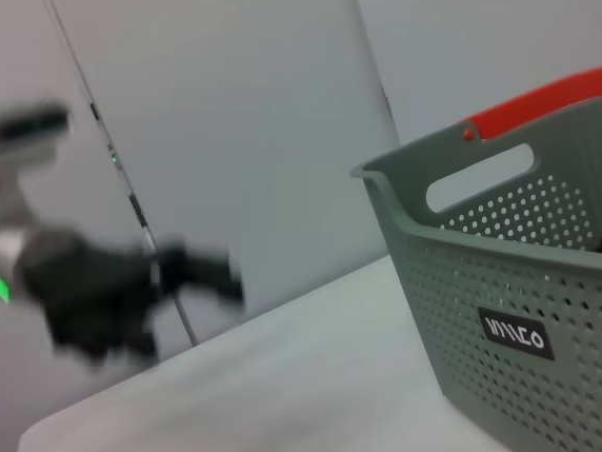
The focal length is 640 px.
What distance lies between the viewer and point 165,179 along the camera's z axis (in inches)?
32.27

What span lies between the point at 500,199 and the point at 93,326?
1.116 feet

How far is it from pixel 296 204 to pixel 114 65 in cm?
29.1

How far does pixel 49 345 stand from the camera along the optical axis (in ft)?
2.637

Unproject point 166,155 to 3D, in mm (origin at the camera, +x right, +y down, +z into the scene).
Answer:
(-171, -90, 816)

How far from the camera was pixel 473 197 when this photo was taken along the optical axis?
1.748ft

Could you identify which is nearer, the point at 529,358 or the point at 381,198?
the point at 529,358

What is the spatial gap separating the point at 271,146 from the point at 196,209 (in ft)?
0.423

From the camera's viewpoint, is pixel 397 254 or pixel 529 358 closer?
pixel 529 358

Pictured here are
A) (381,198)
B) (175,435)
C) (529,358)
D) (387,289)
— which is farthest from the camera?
(387,289)

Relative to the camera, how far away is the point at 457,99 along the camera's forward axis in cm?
75.9

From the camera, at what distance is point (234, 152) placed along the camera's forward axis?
84.0 centimetres

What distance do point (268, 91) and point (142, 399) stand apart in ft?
1.355

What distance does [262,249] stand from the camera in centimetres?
87.0

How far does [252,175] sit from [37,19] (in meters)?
0.312

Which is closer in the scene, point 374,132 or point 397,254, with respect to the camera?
point 397,254

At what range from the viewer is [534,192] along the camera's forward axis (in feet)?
1.805

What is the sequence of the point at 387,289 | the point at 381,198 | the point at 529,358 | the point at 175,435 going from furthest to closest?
the point at 387,289
the point at 175,435
the point at 381,198
the point at 529,358

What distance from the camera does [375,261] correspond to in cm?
89.5

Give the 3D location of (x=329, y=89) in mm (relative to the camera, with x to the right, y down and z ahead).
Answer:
(39, -187, 866)

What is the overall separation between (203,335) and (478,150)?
18.88 inches

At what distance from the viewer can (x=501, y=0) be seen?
0.637 metres

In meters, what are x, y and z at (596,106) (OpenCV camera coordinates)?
(0.248, -0.100, 0.533)
